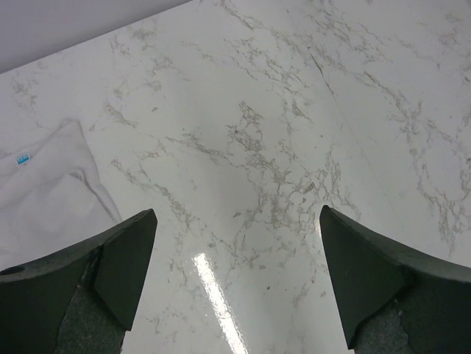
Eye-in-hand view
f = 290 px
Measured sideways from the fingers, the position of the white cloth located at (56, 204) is 30 centimetres to the left.
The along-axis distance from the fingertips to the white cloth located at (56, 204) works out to 18 centimetres.
